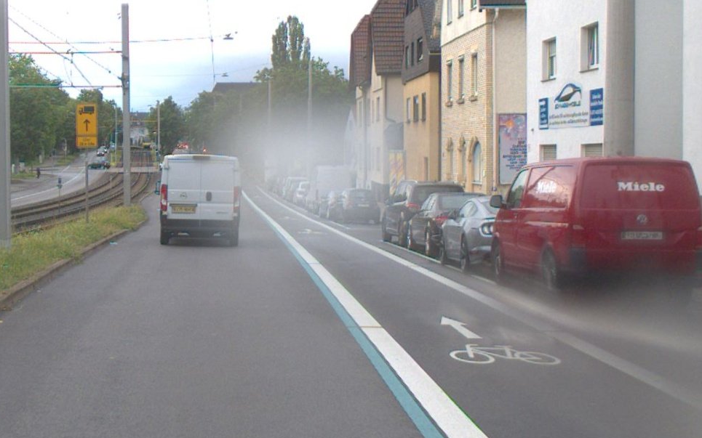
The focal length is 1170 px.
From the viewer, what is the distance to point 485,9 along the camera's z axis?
4470cm

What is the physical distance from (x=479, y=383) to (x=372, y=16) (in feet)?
231

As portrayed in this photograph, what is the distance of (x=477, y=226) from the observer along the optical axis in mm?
21598

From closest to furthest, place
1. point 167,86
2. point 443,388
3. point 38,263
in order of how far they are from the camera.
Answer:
point 443,388 < point 38,263 < point 167,86

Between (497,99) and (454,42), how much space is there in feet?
24.0

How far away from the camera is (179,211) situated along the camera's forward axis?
28598 mm

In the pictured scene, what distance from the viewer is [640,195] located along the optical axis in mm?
15633

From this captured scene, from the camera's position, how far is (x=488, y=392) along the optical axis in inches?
356

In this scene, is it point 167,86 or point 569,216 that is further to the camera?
point 167,86

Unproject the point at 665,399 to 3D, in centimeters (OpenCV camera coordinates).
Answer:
(234, 129, 915)

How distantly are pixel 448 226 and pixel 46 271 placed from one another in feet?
29.2

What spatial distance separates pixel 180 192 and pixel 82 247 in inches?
182

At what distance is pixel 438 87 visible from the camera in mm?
58096

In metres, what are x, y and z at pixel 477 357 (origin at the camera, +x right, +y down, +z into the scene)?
(1.13, 1.20, 10.90)

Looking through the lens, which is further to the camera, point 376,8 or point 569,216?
point 376,8

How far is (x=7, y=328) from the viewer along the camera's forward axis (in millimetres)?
12088

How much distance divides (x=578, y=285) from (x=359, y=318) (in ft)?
11.3

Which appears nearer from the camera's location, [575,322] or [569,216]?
[575,322]

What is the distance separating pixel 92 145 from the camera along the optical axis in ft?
111

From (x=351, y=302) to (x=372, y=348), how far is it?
429cm

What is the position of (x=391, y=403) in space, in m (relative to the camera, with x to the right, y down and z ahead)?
(0.28, 1.26, 8.55)

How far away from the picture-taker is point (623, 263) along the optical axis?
51.0 ft

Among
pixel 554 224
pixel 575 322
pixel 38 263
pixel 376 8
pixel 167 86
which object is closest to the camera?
pixel 575 322
